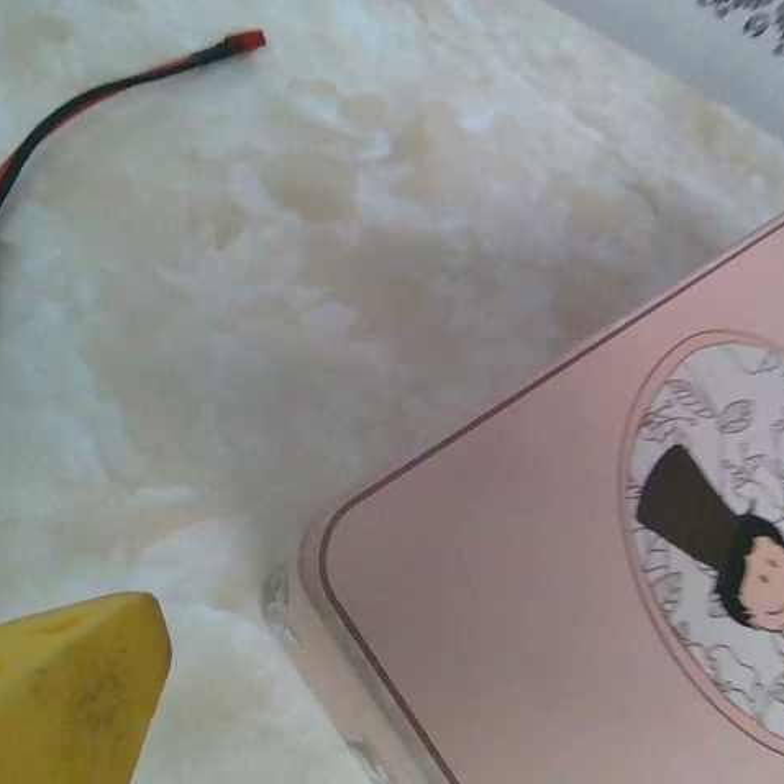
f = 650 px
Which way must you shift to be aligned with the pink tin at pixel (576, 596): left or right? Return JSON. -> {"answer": "right"}
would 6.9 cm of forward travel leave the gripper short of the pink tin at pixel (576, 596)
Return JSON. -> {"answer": false}
